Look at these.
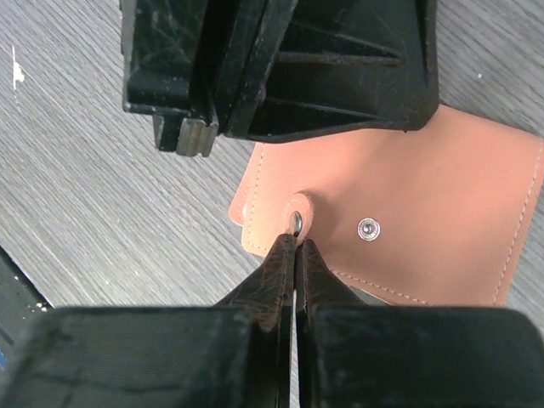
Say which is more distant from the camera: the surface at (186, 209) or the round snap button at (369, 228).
the surface at (186, 209)
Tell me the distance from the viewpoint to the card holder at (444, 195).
around 0.130 m
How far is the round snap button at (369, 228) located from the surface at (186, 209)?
around 0.096 m
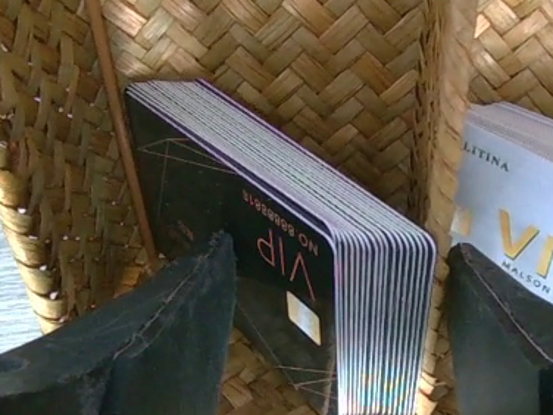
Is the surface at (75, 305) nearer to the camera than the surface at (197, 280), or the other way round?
the surface at (197, 280)
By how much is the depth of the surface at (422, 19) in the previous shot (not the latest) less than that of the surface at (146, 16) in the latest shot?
0.070 m
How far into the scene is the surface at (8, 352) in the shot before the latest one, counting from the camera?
around 0.262 m
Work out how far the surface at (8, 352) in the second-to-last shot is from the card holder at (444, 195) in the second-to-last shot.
around 0.293 m
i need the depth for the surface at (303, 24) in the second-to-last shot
around 0.086 m
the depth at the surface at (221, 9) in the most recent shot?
around 0.159 m
